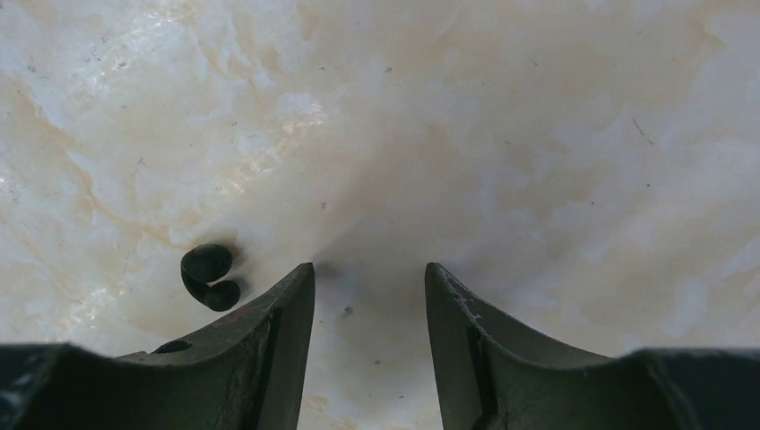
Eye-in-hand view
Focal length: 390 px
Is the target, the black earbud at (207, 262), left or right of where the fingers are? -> Left.
